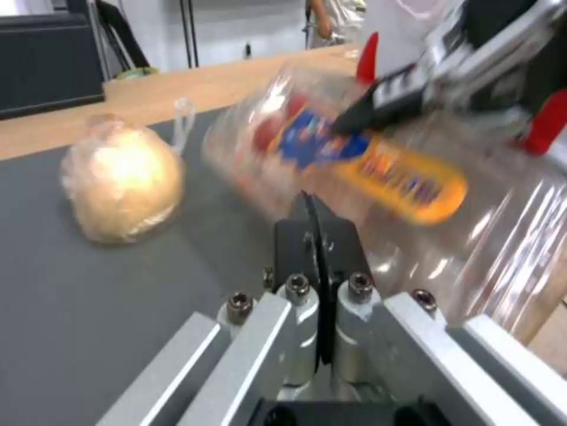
Report the point-to-point distance between the spot at (x=373, y=123) and the spot at (x=406, y=364). Answer in millimetres. Answer in JSON.
Answer:
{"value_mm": 155}
Need depth of the spot at (x=373, y=123) from the camera. Answer in millimetres. Answer in JSON.
Answer:
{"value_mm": 203}
From the camera's point of view, is the spot at (x=107, y=226) or the spot at (x=406, y=364) farther away? Answer in JSON.
Answer:
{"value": "spot at (x=107, y=226)"}
Estimate how far from the lens the spot at (x=169, y=31) is. Answer in millimetres. Answer in JSON.
Answer:
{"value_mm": 2567}
